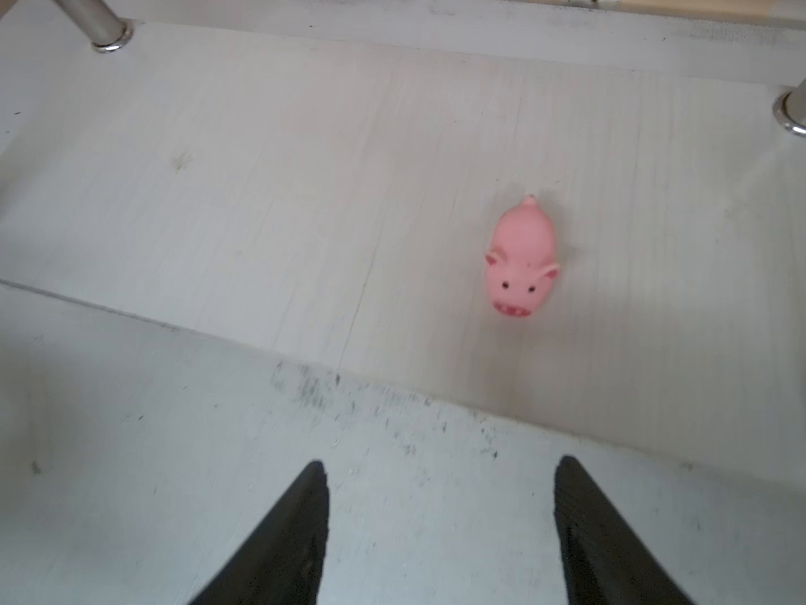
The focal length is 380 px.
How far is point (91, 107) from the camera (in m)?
0.277
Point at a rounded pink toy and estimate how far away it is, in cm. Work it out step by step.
Pixel: (521, 257)
Edges: (485, 258), (555, 255)
Size in pixels = sqrt((555 - 485)^2 + (258 - 255)^2) = 70 px
Physical size: about 3.1 cm
Distance from the camera = focal length * physical size / size in pixels = 380 * 3.1 / 70 = 16.8 cm
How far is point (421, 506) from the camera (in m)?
0.217
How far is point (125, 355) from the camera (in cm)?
27.0
